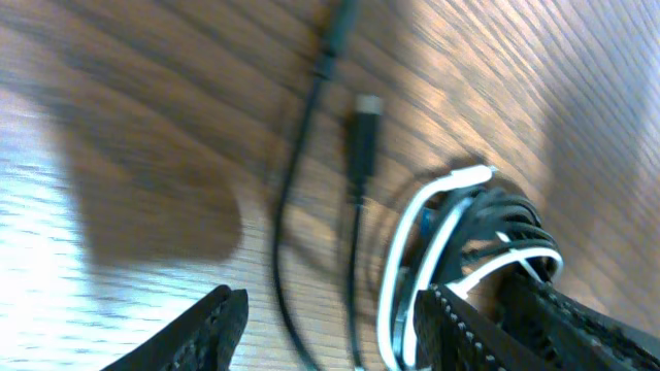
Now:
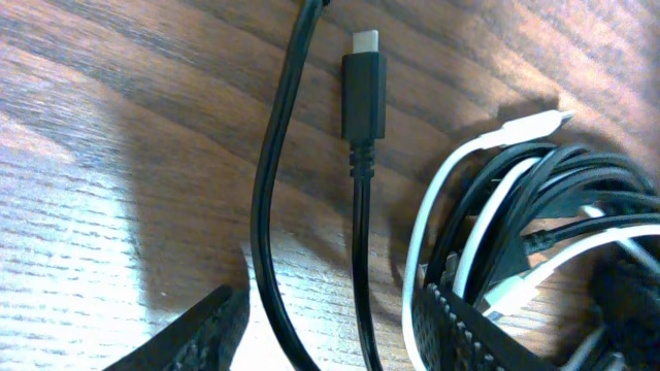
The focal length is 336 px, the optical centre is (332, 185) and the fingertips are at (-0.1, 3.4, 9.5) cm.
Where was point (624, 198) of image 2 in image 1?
[522, 228]
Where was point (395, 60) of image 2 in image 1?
[386, 119]
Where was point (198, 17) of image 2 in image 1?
[249, 72]
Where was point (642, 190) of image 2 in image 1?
[534, 222]
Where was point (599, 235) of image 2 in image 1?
[506, 254]
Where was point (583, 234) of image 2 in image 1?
[496, 253]
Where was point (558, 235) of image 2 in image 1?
[482, 254]
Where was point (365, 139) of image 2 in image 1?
[360, 176]
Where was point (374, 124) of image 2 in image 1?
[369, 166]
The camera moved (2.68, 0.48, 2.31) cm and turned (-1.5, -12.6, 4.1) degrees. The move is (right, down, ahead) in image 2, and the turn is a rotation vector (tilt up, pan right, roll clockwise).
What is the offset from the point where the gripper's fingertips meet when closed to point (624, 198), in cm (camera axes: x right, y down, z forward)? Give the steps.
Same point in image 1: (522, 228)
Lens distortion: small, but there's too little parallax to triangulate reliably
Depth by eye: about 11.2 cm
Right of the camera: about 9.9 cm
Down from the camera: about 0.4 cm
From the fingertips = (right, down, depth) - fingertips = (9.9, 0.4, 11.2) - (-0.1, 3.4, 9.5) = (10.0, -3.0, 1.7) cm
Would the fingertips close on that exact spot? no
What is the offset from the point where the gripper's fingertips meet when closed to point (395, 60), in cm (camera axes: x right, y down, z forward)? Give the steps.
Same point in image 1: (386, 119)
Lens distortion: small
Without the rotation = (386, 119) rotated by (1.5, 12.6, -4.1) degrees = (461, 99)
Disparity in x = 461 - 395 = 66 px
Pixels from centre = 461 - 332 = 129 px
Depth = (focal length * move right - pixels from centre * move ahead) / disparity = (336 * 2.68 - 129 * 2.31) / 66 = (900.48 - 297.99) / 66 = 602.49 / 66 = 9.1 cm
Right of the camera = (x - centre x) * depth / focal length = (395 - 332) * 9.1 / 336 = 1.7 cm
Down from the camera = (y - centre y) * depth / focal length = (60 - 185) * 9.1 / 336 = -3.4 cm
From the fingertips = (right, down, depth) - fingertips = (1.7, -3.4, 9.1) - (-0.1, 3.4, 9.5) = (1.8, -6.8, -0.4) cm
Would the fingertips close on that exact spot? no
